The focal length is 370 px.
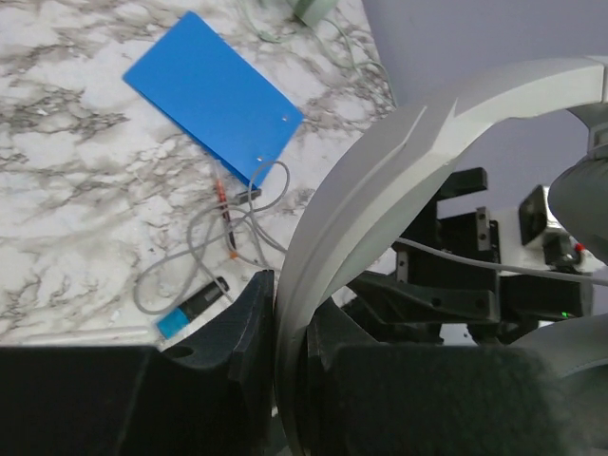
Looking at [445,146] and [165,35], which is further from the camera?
[165,35]

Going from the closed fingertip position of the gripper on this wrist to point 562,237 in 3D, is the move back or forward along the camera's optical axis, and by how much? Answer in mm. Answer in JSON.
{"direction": "forward", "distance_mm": 129}

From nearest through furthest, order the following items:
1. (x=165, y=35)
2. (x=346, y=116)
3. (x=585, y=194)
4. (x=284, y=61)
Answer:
1. (x=585, y=194)
2. (x=165, y=35)
3. (x=284, y=61)
4. (x=346, y=116)

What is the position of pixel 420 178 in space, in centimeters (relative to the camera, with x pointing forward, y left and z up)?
(8.3, -2.5, 1.2)

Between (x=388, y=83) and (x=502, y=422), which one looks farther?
(x=388, y=83)

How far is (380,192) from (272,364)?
62mm

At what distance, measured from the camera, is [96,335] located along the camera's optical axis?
1.396ft

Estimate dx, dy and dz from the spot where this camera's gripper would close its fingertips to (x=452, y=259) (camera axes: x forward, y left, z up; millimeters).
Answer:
(171, -132, -5)

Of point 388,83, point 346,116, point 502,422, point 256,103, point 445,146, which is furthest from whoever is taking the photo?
point 388,83

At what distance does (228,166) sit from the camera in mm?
542

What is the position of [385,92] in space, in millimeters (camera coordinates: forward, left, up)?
(803, -169, 303)

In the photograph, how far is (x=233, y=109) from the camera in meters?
0.554

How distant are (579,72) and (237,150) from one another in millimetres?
497

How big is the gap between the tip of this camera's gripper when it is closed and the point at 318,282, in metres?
0.059

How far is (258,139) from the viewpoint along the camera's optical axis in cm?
57.0

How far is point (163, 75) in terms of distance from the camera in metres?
0.502

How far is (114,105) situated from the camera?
1.518ft

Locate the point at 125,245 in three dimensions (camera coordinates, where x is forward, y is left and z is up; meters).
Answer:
(0.455, 0.223, -0.016)

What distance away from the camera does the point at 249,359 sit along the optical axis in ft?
0.228

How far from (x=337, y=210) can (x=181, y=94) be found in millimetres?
496

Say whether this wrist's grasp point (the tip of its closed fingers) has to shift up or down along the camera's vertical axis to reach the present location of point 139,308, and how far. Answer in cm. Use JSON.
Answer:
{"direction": "down", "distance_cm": 7.4}

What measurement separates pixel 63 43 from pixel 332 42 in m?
0.465

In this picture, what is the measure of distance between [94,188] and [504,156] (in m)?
0.700

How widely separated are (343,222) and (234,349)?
0.037 meters

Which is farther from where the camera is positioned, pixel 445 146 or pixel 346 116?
pixel 346 116

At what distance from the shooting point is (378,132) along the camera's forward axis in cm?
10.0

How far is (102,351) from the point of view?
1.32 inches
